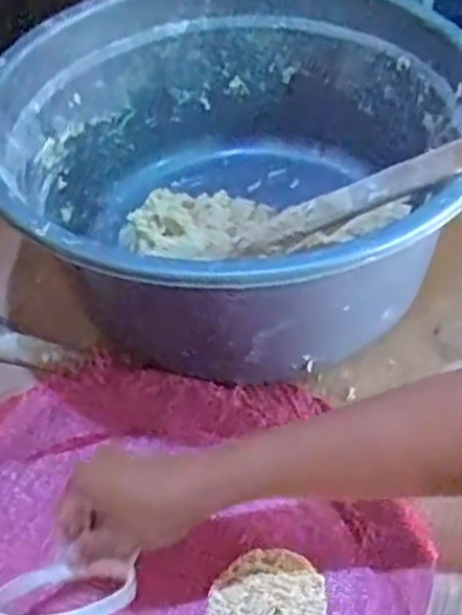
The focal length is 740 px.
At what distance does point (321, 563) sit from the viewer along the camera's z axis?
1.696 ft

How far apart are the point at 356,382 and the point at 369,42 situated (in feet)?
1.120

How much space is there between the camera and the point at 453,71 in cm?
65.5

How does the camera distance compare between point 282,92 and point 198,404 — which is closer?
point 198,404

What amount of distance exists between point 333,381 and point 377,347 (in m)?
0.051

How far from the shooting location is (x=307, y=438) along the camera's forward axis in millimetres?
456

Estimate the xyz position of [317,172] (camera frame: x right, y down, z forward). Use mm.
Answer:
(96, -147, 828)

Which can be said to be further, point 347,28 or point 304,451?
point 347,28

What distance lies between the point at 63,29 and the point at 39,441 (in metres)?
0.371

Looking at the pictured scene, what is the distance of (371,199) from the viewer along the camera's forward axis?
570 millimetres

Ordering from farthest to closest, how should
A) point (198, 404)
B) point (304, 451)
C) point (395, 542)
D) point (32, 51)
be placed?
point (32, 51)
point (198, 404)
point (395, 542)
point (304, 451)

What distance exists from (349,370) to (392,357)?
0.042 metres

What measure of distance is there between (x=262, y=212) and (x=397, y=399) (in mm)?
339

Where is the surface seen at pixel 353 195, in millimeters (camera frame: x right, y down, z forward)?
(96, -86, 578)

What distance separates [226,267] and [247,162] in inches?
15.26

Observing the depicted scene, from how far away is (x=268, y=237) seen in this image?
0.634 metres

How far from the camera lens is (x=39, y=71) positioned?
0.710m

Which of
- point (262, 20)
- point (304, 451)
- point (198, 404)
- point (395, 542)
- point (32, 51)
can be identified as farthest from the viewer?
point (262, 20)

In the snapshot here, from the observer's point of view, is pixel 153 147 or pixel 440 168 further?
pixel 153 147

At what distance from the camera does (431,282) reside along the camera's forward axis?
700 millimetres

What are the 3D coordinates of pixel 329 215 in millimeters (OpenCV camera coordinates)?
(79, -72, 593)

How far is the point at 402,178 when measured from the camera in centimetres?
55.1

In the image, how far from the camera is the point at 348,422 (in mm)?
453
